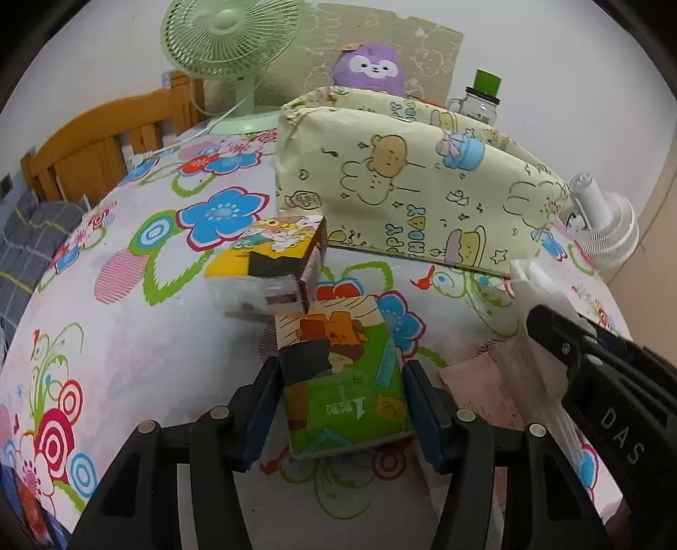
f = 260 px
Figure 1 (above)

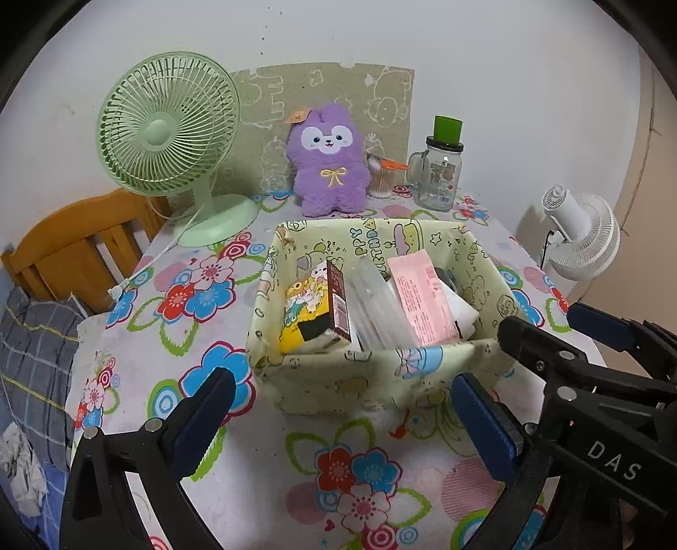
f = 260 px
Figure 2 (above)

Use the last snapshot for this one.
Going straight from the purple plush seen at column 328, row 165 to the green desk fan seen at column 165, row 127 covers 26.7 cm.
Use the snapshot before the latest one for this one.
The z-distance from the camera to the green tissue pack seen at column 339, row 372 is 10.3 cm.
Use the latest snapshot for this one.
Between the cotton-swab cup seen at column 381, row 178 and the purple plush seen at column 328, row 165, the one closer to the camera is the purple plush.
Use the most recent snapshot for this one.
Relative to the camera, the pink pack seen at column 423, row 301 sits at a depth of 20.9 cm.
